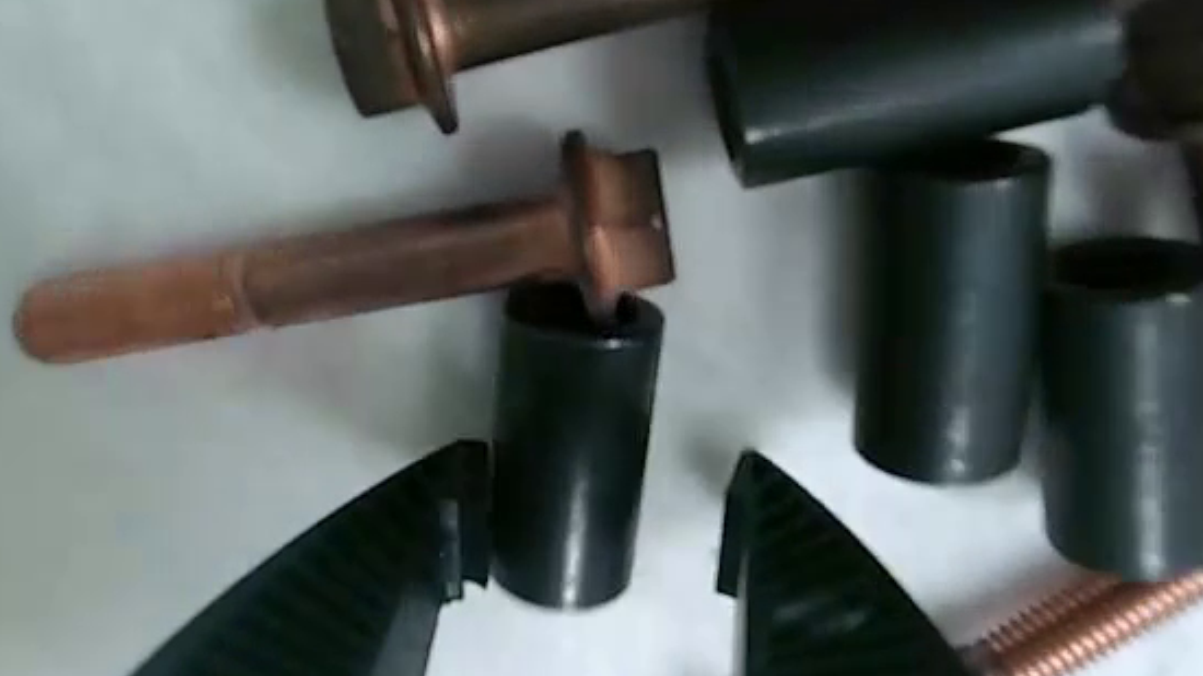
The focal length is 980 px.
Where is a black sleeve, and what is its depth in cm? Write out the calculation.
Position in the image: (576, 447)
Opposite edges: (551, 609), (585, 305)
Size in pixels = sqrt((585 - 551)^2 + (609 - 305)^2) = 306 px
Actual size: about 4.4 cm
Distance = focal length * actual size / size in pixels = 980 * 4.4 / 306 = 14.1 cm
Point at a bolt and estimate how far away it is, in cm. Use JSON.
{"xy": [342, 276], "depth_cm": 13.6}
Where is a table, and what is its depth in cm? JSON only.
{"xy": [92, 31], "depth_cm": 13.8}
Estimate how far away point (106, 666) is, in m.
0.171
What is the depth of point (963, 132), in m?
0.121
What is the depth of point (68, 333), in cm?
14.4
